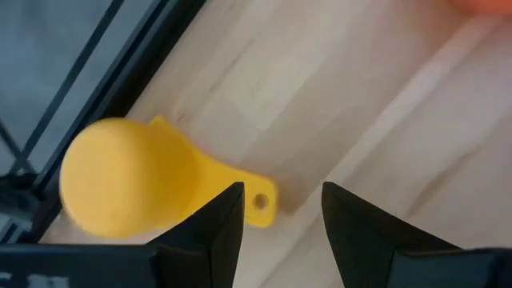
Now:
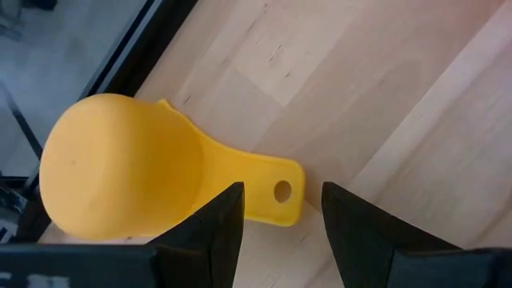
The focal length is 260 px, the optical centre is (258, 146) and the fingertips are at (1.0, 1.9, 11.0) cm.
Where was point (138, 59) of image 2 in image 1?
[134, 80]
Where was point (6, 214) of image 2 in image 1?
[17, 212]
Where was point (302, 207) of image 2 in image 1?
[275, 213]
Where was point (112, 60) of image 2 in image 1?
[110, 80]
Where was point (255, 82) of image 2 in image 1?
[238, 108]
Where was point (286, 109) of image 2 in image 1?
[265, 133]
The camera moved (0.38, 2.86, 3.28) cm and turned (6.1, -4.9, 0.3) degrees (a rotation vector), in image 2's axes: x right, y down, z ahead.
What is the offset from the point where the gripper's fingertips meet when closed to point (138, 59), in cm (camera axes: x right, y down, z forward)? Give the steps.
In image 1: (134, 80)
Lens distortion: small
With the camera's turn undone = (134, 80) rotated by (-6.1, 4.9, -0.3) degrees = (162, 111)
Disparity in y = 111 − 59 = 52 px
Pixels from centre = 111 − 146 = -35 px
Depth = (focal length × move down − pixels from centre × move ahead) ÷ disparity = (260 × 2.86 − (-35) × 3.28) ÷ 52 = (743.6 − (-114.8)) ÷ 52 = 858.4 ÷ 52 = 16.5 cm
Right of the camera = (x − centre x) × depth ÷ focal length = (138 − 258) × 16.5 ÷ 260 = -7.6 cm
Down from the camera = (y − centre y) × depth ÷ focal length = (59 − 146) × 16.5 ÷ 260 = -5.5 cm
From the fingertips = (right, down, depth) − fingertips = (-7.6, -5.5, 16.5) − (1.0, 1.9, 11.0) = (-8.6, -7.4, 5.5) cm
Between the fingers? no
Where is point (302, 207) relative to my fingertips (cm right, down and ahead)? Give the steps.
In image 1: (275, 213)
Lens distortion: small
With the camera's turn undone = (275, 213) rotated by (-6.1, 4.9, -0.3) degrees = (299, 244)
Disparity in y = 244 − 207 = 37 px
Pixels from centre = 244 − 146 = 98 px
Depth = (focal length × move down − pixels from centre × move ahead) ÷ disparity = (260 × 2.86 − 98 × 3.28) ÷ 37 = (743.6 − 321.44) ÷ 37 = 422.16 ÷ 37 = 11.4 cm
Right of the camera = (x − centre x) × depth ÷ focal length = (302 − 258) × 11.4 ÷ 260 = 1.9 cm
Down from the camera = (y − centre y) × depth ÷ focal length = (207 − 146) × 11.4 ÷ 260 = 2.7 cm
From the fingertips = (right, down, depth) − fingertips = (1.9, 2.7, 11.4) − (1.0, 1.9, 11.0) = (0.9, 0.8, 0.4) cm
Between the fingers? yes
